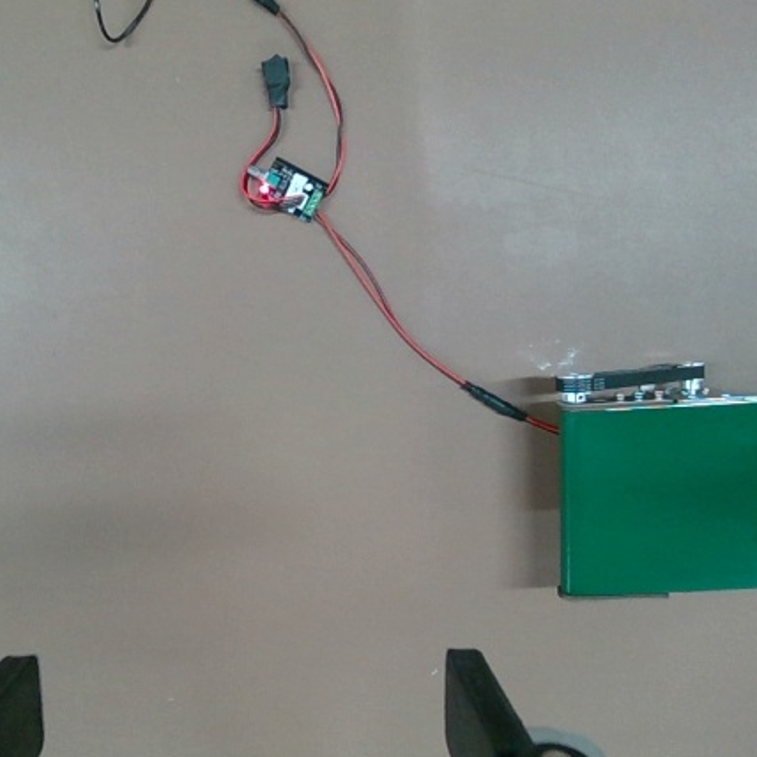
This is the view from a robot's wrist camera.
How much is the width of the small circuit board near (298, 190)? -> 3.4 cm
From where this photo was taken, how far away is the small circuit board near (298, 190)? -> 55.5 cm
